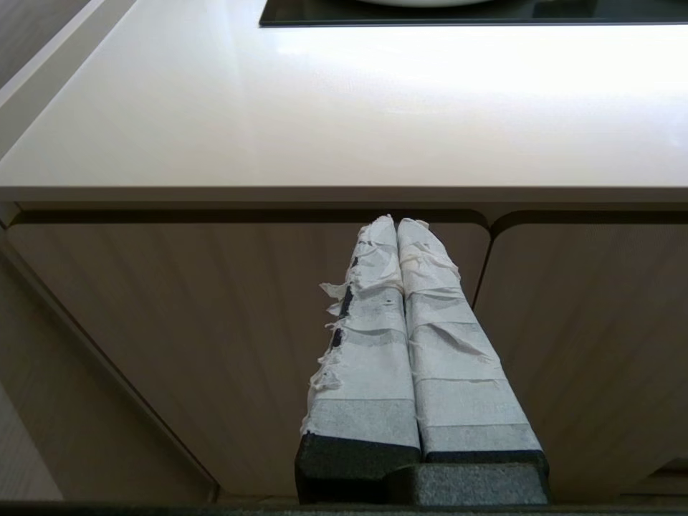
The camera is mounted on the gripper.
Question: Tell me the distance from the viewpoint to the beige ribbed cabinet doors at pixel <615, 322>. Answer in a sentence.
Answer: The camera is separated from the beige ribbed cabinet doors at pixel <615, 322> by 44.9 cm.

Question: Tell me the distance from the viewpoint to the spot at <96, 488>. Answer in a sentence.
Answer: The camera is separated from the spot at <96, 488> by 59.7 cm.

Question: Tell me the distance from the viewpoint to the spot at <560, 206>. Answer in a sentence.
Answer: The camera is separated from the spot at <560, 206> by 35.6 cm.

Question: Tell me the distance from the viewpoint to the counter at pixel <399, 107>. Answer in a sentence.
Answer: The camera is separated from the counter at pixel <399, 107> by 40.4 cm.

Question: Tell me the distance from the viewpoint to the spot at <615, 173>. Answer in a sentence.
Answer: The camera is separated from the spot at <615, 173> by 34.4 cm.

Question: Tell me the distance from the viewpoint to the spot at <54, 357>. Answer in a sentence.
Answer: The camera is separated from the spot at <54, 357> by 52.0 cm.

